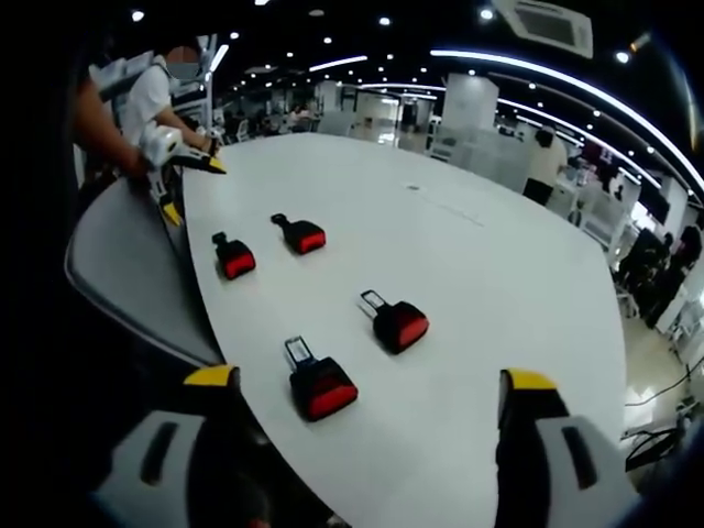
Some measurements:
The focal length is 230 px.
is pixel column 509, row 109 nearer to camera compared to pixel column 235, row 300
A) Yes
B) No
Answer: B
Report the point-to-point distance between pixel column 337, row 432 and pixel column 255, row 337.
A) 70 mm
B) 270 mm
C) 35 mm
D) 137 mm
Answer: D
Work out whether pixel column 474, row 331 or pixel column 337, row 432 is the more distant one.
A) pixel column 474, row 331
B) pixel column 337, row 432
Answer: A
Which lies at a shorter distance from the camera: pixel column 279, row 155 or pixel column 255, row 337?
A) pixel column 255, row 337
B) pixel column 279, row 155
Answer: A
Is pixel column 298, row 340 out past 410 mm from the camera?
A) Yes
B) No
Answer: B
